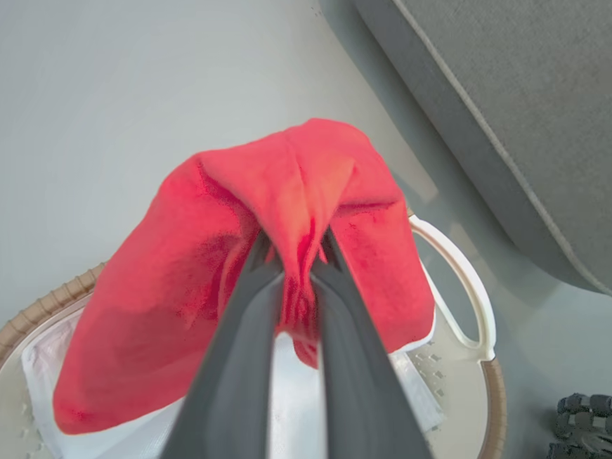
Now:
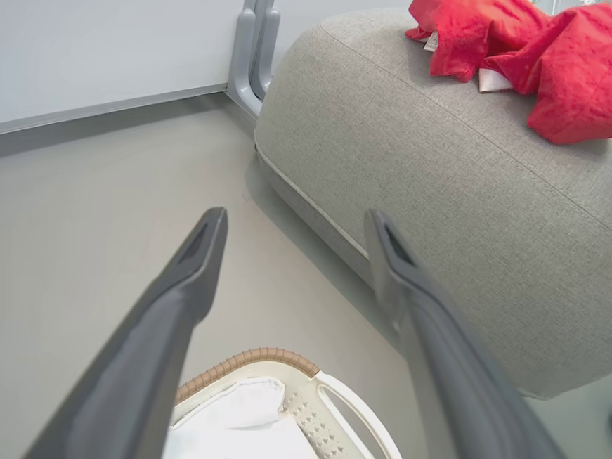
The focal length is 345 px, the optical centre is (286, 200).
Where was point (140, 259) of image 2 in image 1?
[186, 62]
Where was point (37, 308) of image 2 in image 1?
[65, 97]
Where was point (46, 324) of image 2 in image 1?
[76, 116]
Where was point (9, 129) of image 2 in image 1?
out of view
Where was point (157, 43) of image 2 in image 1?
out of view
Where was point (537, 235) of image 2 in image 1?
out of view
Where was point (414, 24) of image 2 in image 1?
out of view
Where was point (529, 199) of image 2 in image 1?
out of view
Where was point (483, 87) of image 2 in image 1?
out of view
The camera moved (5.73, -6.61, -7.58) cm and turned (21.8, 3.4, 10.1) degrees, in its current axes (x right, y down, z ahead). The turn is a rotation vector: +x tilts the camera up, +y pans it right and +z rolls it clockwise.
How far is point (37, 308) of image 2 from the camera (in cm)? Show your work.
Same point in image 1: (65, 97)
Lens distortion: too large to triangulate
Depth by eye ≈ 42.1 cm
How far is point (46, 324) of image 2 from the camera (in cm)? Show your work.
Same point in image 1: (76, 116)
Lens distortion: too large to triangulate
Depth by eye ≈ 41.2 cm
